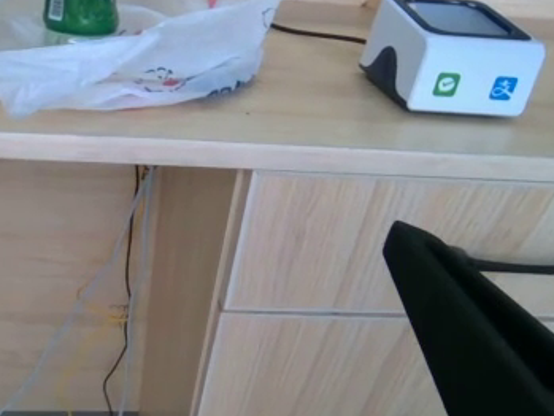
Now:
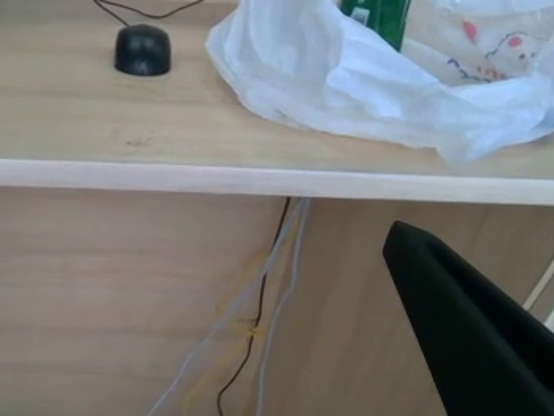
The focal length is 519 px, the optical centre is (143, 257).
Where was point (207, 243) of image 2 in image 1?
[62, 227]
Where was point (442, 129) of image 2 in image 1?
[12, 83]
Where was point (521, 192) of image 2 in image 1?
[137, 152]
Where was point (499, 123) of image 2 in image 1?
[86, 78]
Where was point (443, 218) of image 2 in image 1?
[193, 192]
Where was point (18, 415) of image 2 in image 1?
out of view
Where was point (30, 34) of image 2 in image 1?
out of view
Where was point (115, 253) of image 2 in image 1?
out of view
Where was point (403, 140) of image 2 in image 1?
[2, 97]
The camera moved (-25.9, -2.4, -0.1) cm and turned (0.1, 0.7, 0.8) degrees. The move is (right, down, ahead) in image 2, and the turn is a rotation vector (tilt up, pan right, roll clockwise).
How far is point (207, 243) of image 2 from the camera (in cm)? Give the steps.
Same point in image 1: (62, 227)
Lens distortion: small
Corrected for the turn = (62, 227) rotated by (-0.1, -0.7, -0.8) degrees = (55, 229)
Disparity in x = 55 − 207 = -152 px
Pixels from centre = 55 − 143 = -88 px
Depth = (focal length × move right − pixels from centre × move ahead) ÷ disparity = (519 × (-25.9) − (-88) × (-0.1)) ÷ (-152) = (-13442.1 − 8.8) ÷ (-152) = -13450.9 ÷ (-152) = 88.5 cm
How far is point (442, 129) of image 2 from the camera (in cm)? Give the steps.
Same point in image 1: (12, 83)
Lens distortion: too large to triangulate
Depth ≈ 30.2 cm
